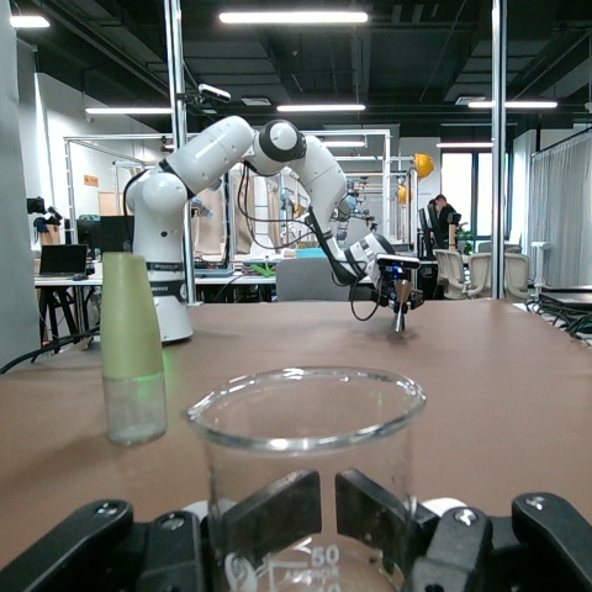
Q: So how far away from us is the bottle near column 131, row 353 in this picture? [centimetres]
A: 57.8 cm
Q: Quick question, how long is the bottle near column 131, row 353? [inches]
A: 9.3 in
